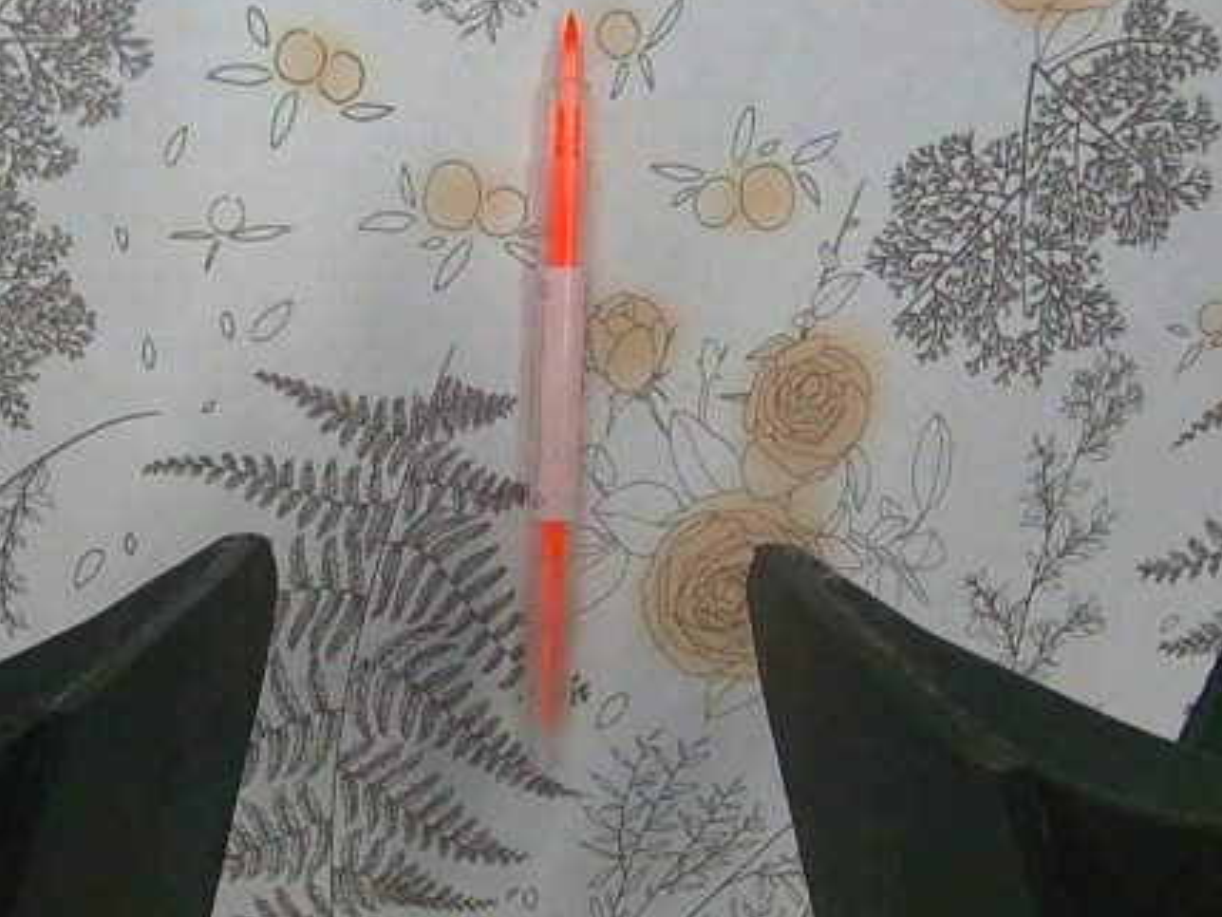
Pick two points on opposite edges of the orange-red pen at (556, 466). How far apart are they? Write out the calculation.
Physical span ≈ 13.8 cm
Endpoints: (550, 730), (568, 18)
Apparent span = √((568 - 550)² + (730 - 18)²) = 712 px
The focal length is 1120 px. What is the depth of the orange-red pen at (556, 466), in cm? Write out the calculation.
Depth = focal length × physical span / apparent span = 1120 × 13.8 / 712 = 21.7 cm
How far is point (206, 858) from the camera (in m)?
0.12
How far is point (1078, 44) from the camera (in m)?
0.22
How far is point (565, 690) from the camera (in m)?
0.22
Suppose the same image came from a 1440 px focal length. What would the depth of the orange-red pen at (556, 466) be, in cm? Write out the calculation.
Depth = focal length × physical span / apparent span = 1440 × 13.8 / 712 = 27.9 cm
